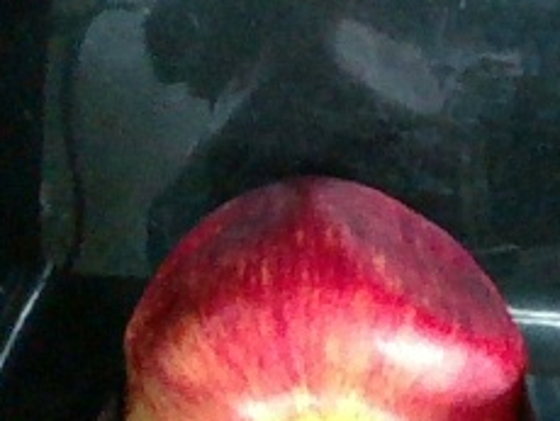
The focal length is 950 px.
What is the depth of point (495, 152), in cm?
21.2
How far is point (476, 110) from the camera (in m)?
0.209
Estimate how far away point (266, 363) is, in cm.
13.7
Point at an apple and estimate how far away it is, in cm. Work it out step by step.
Location: (329, 358)
Endpoints: (127, 408), (522, 408)
Apparent span = 522 - 127 = 395 px
Actual span ≈ 6.0 cm
Distance = focal length × actual span / apparent span = 950 × 6.0 / 395 = 14.4 cm
